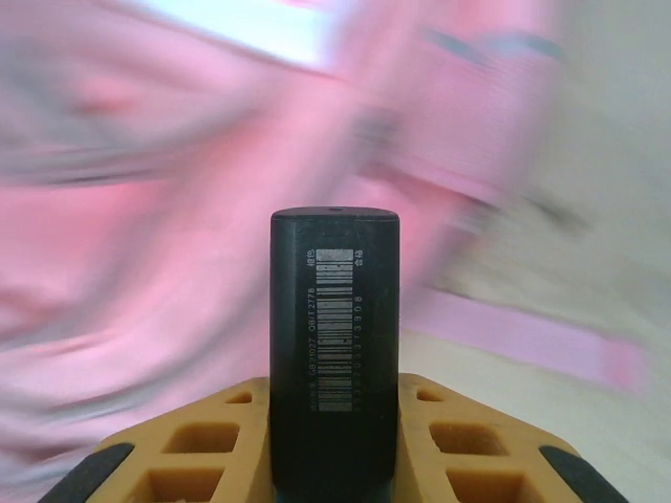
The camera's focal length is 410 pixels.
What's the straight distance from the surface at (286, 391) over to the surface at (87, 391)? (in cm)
around 24.4 cm

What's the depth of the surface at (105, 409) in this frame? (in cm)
around 25.6 cm

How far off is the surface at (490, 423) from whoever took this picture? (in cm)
around 7.0 cm

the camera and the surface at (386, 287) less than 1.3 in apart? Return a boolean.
false

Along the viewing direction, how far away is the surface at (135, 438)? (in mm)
around 66 mm

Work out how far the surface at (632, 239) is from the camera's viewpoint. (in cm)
around 22.9 cm

